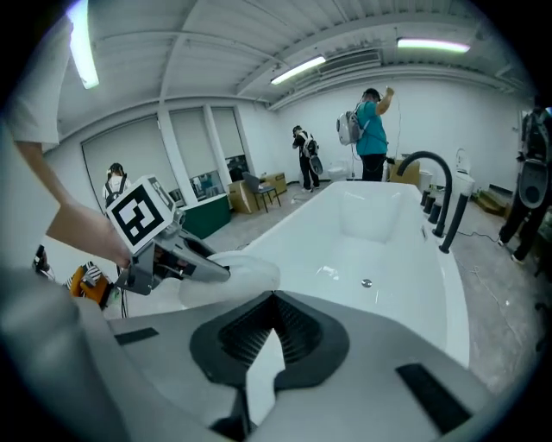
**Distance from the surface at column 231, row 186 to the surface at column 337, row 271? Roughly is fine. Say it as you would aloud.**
Two hundred thirty-two centimetres.

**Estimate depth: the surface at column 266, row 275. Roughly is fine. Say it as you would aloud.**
Twenty-two centimetres.

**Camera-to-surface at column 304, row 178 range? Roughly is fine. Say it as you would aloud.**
Two hundred ninety centimetres.

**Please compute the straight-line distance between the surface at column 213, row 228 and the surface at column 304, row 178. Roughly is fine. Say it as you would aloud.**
Two hundred twenty-five centimetres.

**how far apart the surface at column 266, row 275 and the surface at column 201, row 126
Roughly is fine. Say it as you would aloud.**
Three hundred twenty-five centimetres.

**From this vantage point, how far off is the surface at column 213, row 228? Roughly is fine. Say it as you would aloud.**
Two hundred seventeen centimetres.

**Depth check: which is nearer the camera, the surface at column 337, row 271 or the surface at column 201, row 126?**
The surface at column 337, row 271.

